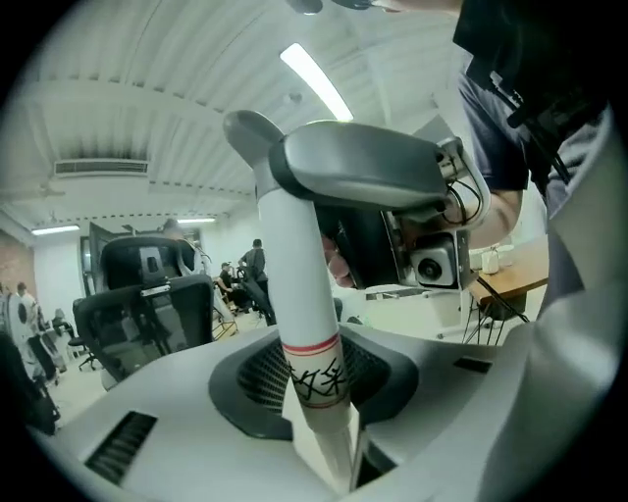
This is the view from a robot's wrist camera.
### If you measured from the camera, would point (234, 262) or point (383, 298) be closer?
point (383, 298)

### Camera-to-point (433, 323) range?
about 1.23m

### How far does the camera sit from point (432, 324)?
about 1.22m

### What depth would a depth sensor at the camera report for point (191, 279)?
about 0.45m

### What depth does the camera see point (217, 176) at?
about 2.53m

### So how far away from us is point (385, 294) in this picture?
about 2.20m

